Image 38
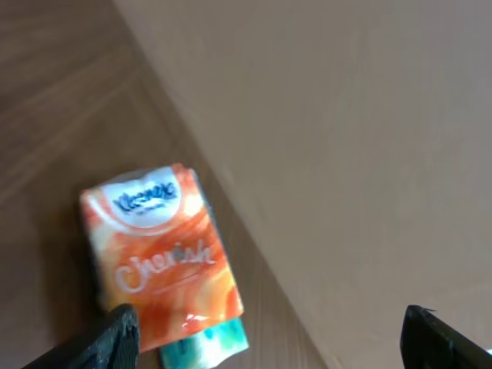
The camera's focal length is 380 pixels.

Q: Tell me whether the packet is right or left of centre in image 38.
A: left
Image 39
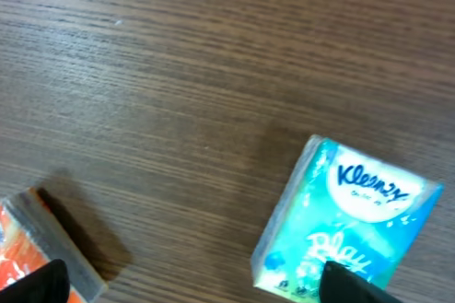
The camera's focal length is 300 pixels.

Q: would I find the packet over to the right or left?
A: left
